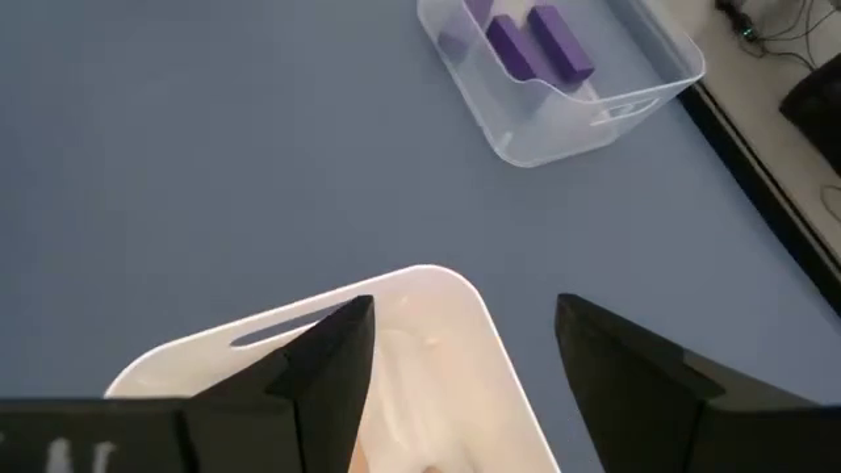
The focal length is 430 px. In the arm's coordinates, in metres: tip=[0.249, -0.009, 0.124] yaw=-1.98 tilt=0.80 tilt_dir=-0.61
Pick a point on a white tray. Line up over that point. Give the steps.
White tray: at (434, 296)
Spot straight below the gripper: (391, 372)
Gap right in the image ≈ 0.010 m
Gap up in the image ≈ 0.026 m
Image right, in the arm's axes = (cos(yaw), sin(yaw)) = (cos(-1.98), sin(-1.98)) = (-0.398, -0.917)
Image up, in the arm's axes = (-sin(yaw), cos(yaw)) = (0.917, -0.398)
Move = gap right * image right + gap up * image up = 0.010 * (-0.398, -0.917) + 0.026 * (0.917, -0.398) = (0.020, -0.020) m
Target = tip + move = (0.249, -0.009) + (0.020, -0.020) = (0.269, -0.029) m
Length of the move = sqrt(0.020^2 + (-0.020)^2) = 0.028 m
Lined up already (within 0.02 m)? 0.028 >= 0.02, so no
